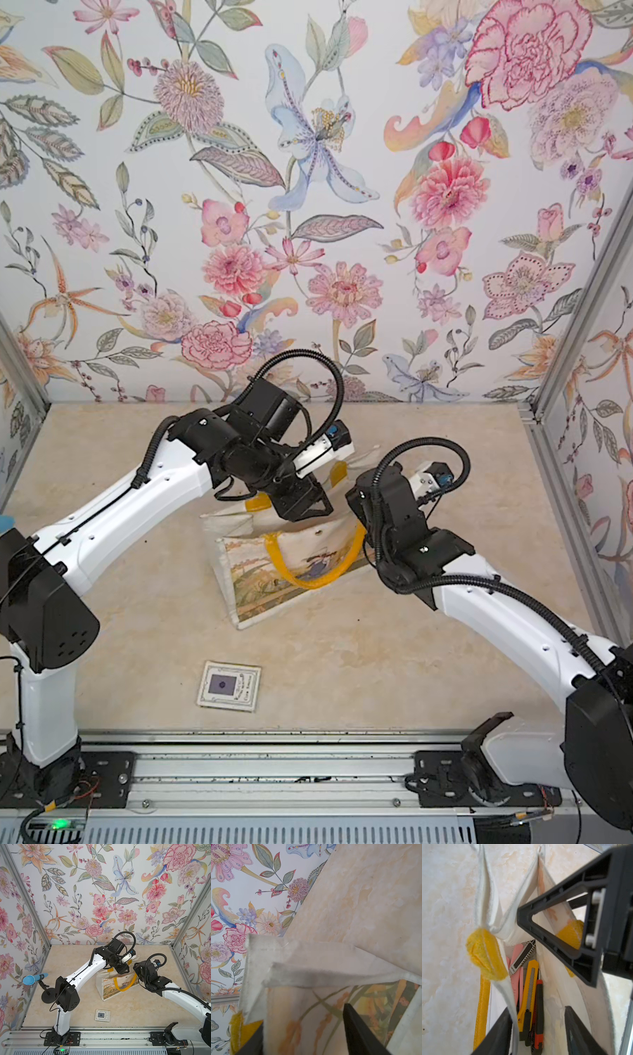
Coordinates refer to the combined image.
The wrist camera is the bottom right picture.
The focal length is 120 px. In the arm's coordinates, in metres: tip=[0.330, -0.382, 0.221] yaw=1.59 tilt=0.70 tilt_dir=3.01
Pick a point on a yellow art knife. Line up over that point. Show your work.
Yellow art knife: pixel (530, 988)
Spot straight below the gripper: (530, 989)
Gap right in the image ≈ 0.000 m
Gap up in the image ≈ 0.002 m
Image right, in the arm's axes = (cos(yaw), sin(yaw)) = (cos(1.59), sin(1.59)) = (-0.019, 1.000)
Image up, in the arm's axes = (-sin(yaw), cos(yaw)) = (-1.000, -0.019)
Move = gap right × image right + gap up × image up = 0.000 × (-0.019, 1.000) + 0.002 × (-1.000, -0.019) = (-0.002, 0.000) m
New position = tip + move = (0.330, -0.382) + (-0.002, 0.000) = (0.328, -0.382) m
Distance to move = √((-0.002)² + 0.000²) = 0.002 m
Lined up before moving (within 0.02 m)? 0.002 < 0.02, so yes
